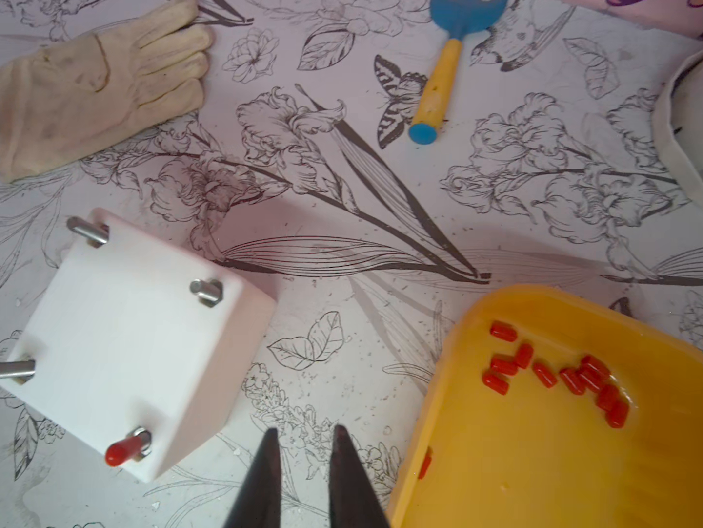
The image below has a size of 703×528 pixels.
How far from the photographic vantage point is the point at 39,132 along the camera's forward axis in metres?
0.30

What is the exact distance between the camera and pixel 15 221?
0.929 ft

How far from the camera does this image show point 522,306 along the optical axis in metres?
0.25

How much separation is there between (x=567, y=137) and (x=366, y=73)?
0.19 m

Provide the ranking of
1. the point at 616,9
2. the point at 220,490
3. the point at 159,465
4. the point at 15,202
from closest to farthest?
1. the point at 159,465
2. the point at 220,490
3. the point at 15,202
4. the point at 616,9

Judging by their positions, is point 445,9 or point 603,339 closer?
point 603,339

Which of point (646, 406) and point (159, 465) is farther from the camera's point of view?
point (646, 406)

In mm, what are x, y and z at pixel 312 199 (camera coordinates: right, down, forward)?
(-38, -57, 304)

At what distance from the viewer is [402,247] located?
299 millimetres

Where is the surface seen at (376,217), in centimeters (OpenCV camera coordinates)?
(2.0, -3.9, 30.3)

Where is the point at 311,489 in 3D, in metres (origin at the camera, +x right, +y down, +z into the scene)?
(-0.033, 0.162, 0.255)

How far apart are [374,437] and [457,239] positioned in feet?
0.55

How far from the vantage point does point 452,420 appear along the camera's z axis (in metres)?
0.27

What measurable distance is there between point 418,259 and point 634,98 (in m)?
0.24

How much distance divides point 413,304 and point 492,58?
9.46 inches

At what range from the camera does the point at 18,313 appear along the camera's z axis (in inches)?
10.48

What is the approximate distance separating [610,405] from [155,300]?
32.3cm

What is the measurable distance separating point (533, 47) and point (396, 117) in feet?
0.49

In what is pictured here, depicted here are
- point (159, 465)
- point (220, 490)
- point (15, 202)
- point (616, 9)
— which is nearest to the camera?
point (159, 465)

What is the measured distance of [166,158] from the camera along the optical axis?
30.5cm

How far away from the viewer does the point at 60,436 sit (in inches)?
9.79

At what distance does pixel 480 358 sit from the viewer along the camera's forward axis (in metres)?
0.28

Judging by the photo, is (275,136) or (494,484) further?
(275,136)
